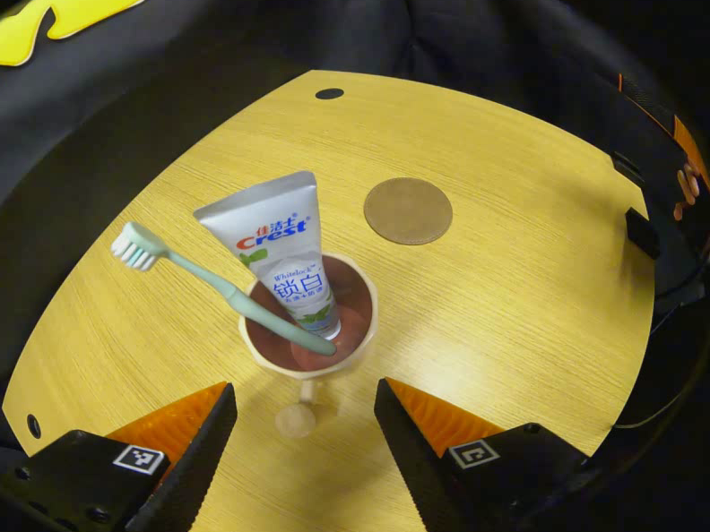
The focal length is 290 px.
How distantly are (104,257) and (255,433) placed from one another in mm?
376

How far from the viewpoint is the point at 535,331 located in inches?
9.78

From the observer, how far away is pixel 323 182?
0.357 metres

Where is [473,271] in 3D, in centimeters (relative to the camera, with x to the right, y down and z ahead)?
(12.6, 0.6, 28.5)

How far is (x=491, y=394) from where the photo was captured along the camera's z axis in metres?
0.222

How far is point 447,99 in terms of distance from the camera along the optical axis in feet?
1.538

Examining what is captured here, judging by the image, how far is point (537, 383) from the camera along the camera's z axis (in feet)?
0.727

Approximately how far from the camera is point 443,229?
0.311 metres

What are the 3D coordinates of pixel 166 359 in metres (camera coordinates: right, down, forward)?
(-0.198, 0.116, 0.243)

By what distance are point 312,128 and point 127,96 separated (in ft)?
1.016

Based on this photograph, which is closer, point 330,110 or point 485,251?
point 485,251

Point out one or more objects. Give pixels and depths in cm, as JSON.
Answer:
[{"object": "flat coaster", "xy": [408, 210], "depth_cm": 32.6}]

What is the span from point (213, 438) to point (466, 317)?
0.791ft

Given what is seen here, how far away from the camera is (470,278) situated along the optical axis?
0.281 meters

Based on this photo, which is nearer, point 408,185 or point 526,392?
point 526,392

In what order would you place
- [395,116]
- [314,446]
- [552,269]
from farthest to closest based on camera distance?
[395,116], [552,269], [314,446]

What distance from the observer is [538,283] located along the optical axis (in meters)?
0.275

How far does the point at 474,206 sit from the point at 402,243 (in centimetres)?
11.6
